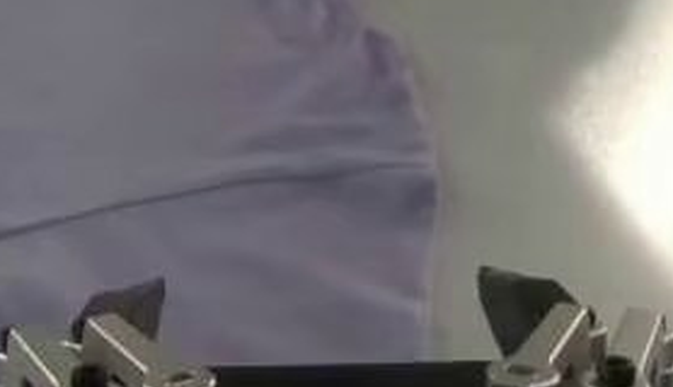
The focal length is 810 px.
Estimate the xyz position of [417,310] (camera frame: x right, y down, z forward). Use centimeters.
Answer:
(2.6, 3.8, 26.7)

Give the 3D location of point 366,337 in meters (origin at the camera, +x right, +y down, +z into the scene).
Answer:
(0.009, 0.045, 0.258)

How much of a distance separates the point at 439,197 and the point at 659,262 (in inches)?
3.27

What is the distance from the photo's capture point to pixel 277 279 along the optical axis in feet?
0.901

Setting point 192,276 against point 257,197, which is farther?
point 257,197

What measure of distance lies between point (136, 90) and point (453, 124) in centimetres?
15.0

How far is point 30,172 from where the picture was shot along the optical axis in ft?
1.045

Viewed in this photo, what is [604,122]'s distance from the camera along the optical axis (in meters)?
0.372

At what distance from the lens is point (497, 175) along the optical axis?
0.335 m

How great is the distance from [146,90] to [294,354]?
178mm

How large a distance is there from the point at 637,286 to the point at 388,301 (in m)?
0.088

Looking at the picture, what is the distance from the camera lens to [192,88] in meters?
0.381

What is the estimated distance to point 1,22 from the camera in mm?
436

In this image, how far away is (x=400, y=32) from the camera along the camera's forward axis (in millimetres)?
446

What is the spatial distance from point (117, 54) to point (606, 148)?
0.244 m

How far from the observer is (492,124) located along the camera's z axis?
36.7cm

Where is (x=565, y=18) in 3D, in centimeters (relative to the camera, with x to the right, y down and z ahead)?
(13.3, -10.3, 46.6)

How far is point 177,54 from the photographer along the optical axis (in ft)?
1.347

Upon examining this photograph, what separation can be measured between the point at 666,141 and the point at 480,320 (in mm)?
150
